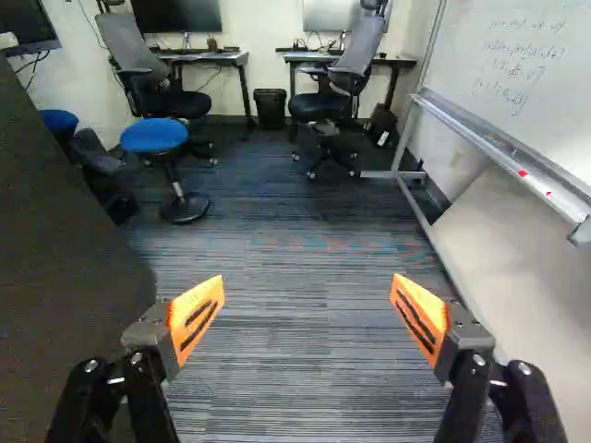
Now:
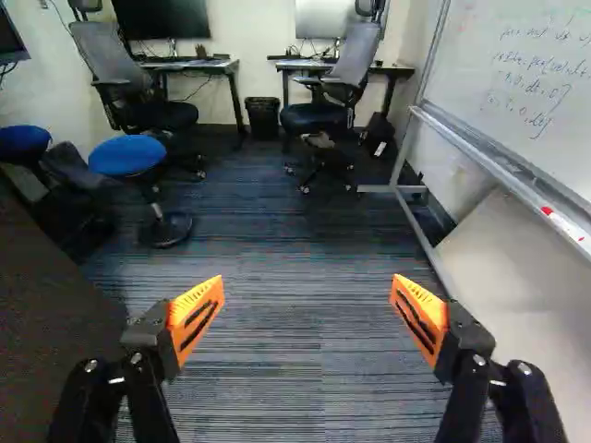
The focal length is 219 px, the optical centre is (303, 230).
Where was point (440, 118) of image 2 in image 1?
[437, 103]
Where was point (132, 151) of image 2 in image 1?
[159, 132]
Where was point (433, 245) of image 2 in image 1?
[431, 224]
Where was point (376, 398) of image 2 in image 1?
[375, 346]
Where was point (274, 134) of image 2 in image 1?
[281, 124]
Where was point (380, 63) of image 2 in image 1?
[384, 55]
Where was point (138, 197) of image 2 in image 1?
[155, 181]
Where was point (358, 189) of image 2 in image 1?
[361, 175]
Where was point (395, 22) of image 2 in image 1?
[398, 17]
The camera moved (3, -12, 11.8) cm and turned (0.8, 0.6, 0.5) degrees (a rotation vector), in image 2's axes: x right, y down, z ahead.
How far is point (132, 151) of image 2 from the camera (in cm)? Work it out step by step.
In image 1: (159, 132)
Lens distortion: small
Without the rotation = (159, 132) rotated by (-0.8, -0.6, -0.5) degrees = (156, 136)
Shift in x = 156 - 132 = 24 px
Pixels from centre = 156 - 303 = -147 px
Depth = (focal length * move right - pixels from centre * move ahead) / shift = (219 * 3 - (-147) * 11.8) / 24 = (657 - (-1734.6)) / 24 = 2391.6 / 24 = 99.6 cm
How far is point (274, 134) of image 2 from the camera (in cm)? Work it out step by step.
In image 1: (281, 124)
Lens distortion: small
Without the rotation = (281, 124) rotated by (-0.8, -0.6, -0.5) degrees = (278, 128)
Shift in y = 128 - 134 = -6 px, too small to triangulate
Depth by eye ≈ 260.0 cm
